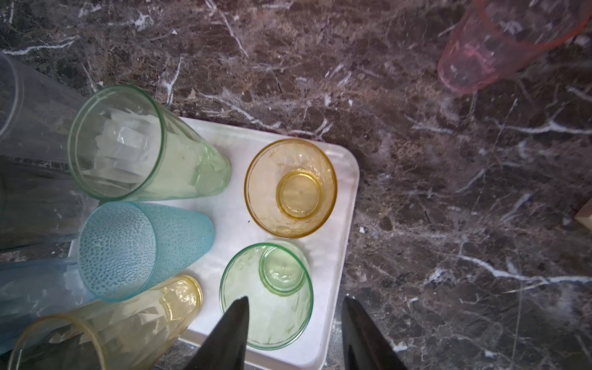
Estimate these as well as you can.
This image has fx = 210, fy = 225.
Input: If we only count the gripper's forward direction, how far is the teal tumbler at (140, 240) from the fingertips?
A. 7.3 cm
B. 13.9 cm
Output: A
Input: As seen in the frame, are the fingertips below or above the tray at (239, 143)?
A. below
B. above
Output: A
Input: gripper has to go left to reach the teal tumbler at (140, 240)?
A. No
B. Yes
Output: B
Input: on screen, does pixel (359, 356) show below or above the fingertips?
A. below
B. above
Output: A
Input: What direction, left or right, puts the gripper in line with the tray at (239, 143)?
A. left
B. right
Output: A
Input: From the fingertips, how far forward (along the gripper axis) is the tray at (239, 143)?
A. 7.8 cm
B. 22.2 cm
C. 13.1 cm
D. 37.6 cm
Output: B
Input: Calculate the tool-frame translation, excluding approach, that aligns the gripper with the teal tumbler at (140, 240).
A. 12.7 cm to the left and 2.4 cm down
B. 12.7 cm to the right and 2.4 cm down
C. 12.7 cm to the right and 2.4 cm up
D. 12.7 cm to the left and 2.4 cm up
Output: A
